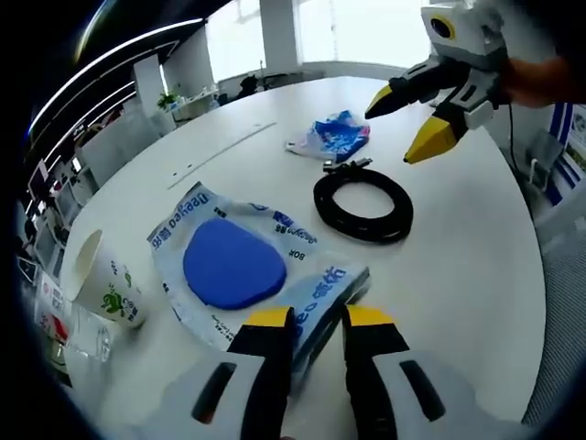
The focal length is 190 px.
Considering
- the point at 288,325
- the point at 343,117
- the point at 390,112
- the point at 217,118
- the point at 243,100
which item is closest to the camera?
the point at 288,325

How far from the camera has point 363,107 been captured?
1.587ft

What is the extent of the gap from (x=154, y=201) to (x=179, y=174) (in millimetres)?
74

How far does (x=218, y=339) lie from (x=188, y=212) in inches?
5.83

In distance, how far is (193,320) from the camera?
0.409 feet

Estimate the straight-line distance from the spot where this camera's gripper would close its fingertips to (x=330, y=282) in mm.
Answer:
20

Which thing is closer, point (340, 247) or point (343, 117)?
point (340, 247)

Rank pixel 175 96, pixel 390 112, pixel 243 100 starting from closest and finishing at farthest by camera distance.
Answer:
pixel 390 112
pixel 243 100
pixel 175 96

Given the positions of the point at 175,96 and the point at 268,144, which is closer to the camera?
the point at 268,144

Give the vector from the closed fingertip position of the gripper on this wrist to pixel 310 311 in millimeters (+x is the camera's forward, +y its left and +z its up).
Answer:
(-10, -2, -3)

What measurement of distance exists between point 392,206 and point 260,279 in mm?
150

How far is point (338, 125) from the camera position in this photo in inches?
12.10

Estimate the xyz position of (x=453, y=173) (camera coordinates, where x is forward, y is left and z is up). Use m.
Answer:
(0.237, -0.224, 0.082)

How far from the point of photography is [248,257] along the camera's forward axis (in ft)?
0.509

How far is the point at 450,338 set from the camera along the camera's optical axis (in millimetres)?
99

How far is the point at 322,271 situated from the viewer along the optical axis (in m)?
0.141

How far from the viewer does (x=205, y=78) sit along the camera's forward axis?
115.52 inches

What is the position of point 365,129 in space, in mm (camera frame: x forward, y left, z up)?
(311, -99, 174)

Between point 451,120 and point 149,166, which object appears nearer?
point 451,120

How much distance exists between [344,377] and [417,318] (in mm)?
67

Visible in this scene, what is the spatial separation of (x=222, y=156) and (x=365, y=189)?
26.2 centimetres

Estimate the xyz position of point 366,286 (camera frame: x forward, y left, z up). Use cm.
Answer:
(14.0, -4.2, -4.6)

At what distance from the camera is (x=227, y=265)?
0.150 meters

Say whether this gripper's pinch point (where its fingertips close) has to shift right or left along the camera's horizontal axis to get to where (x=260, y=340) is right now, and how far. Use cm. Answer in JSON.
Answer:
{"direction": "left", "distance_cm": 2.1}

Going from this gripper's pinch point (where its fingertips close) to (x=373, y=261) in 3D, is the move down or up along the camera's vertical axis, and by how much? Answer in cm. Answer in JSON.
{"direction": "up", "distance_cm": 2.1}

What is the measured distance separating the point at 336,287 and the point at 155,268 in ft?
0.640

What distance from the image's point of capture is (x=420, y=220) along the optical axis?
17.9 centimetres
